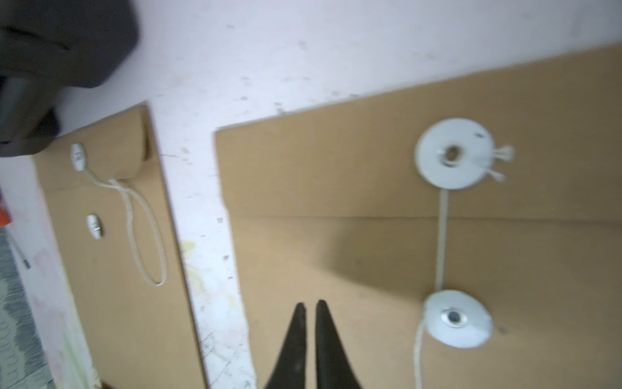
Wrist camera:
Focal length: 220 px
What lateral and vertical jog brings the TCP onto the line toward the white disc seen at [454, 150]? Go 2.2 inches to the right and 2.5 inches up.
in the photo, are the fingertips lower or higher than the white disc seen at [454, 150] In the photo, the fingertips appear lower than the white disc seen at [454, 150].
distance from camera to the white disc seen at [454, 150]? The camera is 3.3 inches from the white disc seen at [454, 150].
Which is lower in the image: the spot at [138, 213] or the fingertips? In the image, the fingertips appear lower than the spot at [138, 213].
